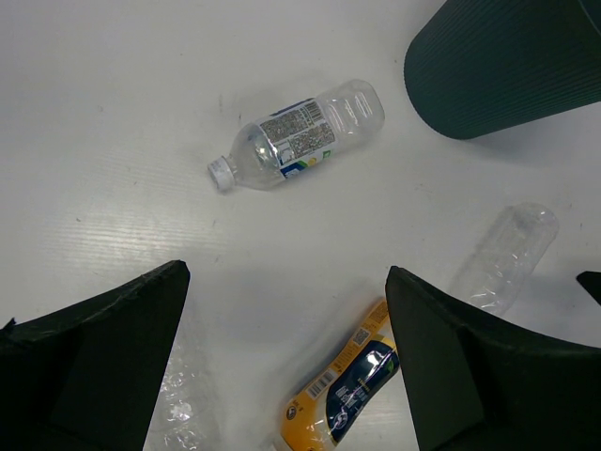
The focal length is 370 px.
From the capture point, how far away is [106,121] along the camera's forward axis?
1.221 ft

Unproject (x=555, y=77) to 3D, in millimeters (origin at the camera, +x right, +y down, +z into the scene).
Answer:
(221, -131, 317)

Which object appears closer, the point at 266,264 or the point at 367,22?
the point at 266,264

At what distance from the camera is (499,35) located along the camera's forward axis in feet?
1.077

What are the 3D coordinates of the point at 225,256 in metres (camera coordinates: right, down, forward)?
(-0.081, 0.030, 0.399)

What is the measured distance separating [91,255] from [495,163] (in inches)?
20.49

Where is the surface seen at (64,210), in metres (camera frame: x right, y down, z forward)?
(-0.230, -0.018, 0.357)

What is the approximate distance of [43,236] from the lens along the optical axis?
13.78 inches

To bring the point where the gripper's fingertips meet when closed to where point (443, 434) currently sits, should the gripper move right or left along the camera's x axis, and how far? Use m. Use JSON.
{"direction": "right", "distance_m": 0.042}

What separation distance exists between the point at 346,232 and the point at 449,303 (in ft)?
1.125

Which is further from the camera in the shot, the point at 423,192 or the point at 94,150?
the point at 423,192

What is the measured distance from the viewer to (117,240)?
369mm

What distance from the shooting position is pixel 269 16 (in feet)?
1.413

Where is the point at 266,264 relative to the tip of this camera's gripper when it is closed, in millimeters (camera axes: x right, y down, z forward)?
(-32, 23, 262)

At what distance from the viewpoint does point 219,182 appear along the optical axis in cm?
36.0

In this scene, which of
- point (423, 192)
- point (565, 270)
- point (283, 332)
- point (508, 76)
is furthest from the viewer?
point (565, 270)

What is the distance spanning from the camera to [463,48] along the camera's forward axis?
1.217 ft

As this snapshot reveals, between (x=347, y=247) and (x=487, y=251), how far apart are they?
0.688 ft

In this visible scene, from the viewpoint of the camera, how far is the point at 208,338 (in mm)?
389

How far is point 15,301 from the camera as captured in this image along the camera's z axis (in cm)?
34.0

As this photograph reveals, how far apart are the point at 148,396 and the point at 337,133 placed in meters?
0.317

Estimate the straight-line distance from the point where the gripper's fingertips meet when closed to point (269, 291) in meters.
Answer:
0.268

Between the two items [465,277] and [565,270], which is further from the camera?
[565,270]

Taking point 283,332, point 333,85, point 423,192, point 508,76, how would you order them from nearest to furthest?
point 508,76 → point 283,332 → point 333,85 → point 423,192

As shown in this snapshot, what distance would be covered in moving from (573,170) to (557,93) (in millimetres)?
298

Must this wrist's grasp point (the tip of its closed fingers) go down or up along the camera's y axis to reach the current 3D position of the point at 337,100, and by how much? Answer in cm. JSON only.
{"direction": "up", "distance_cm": 15.1}

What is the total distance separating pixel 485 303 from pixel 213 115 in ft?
1.374
